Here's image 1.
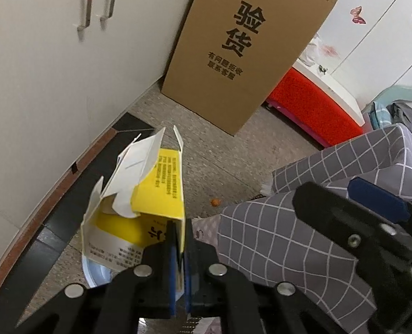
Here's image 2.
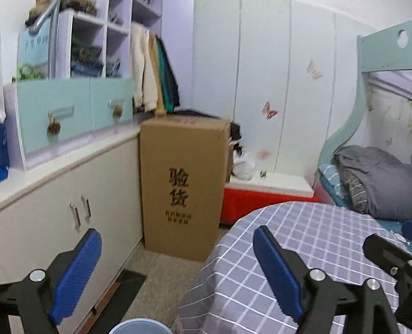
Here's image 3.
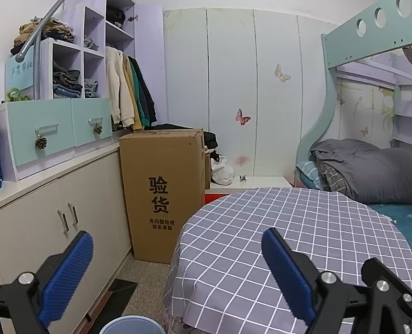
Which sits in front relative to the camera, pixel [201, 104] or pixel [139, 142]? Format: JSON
{"answer": "pixel [139, 142]"}
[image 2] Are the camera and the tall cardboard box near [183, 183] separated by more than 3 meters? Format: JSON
{"answer": false}
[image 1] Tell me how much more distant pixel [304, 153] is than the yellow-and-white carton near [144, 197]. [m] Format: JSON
{"answer_m": 1.191}
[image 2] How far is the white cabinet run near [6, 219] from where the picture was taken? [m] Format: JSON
{"answer_m": 0.373}
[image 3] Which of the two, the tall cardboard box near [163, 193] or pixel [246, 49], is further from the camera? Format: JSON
{"answer": "pixel [246, 49]"}
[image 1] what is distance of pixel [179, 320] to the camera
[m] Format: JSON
{"answer_m": 0.598}
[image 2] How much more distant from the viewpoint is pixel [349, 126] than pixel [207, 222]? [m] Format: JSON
{"answer_m": 0.307}
